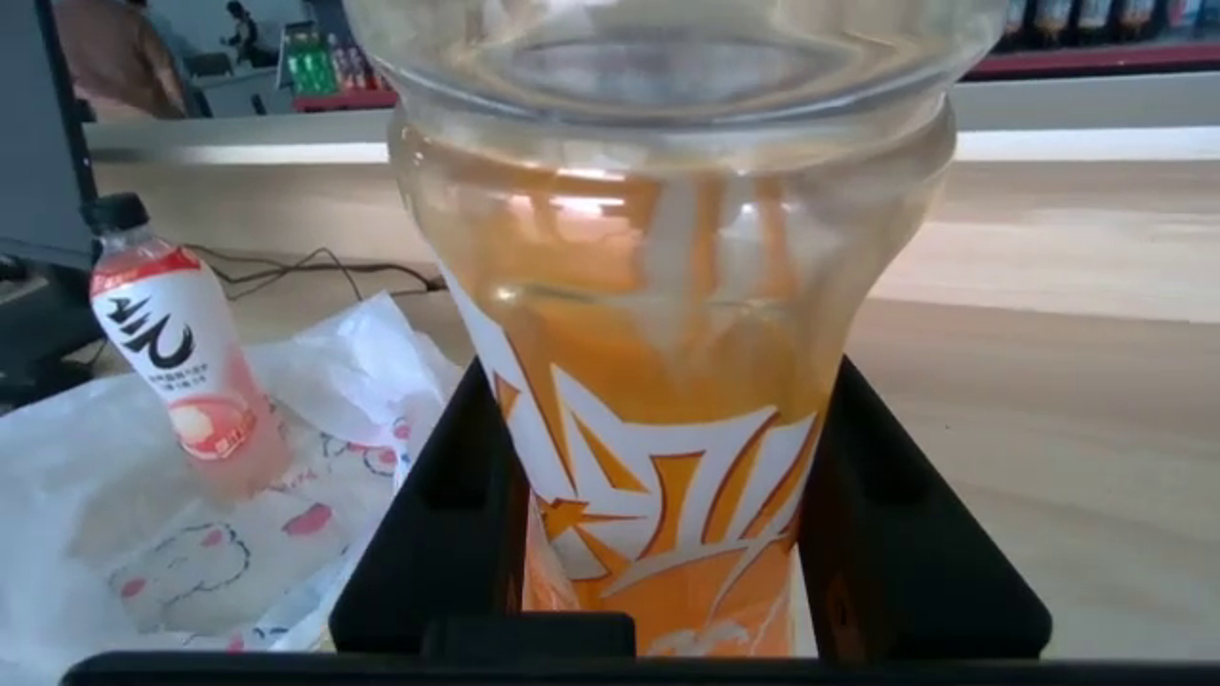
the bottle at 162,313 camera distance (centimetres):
36.8
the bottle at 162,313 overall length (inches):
8.0
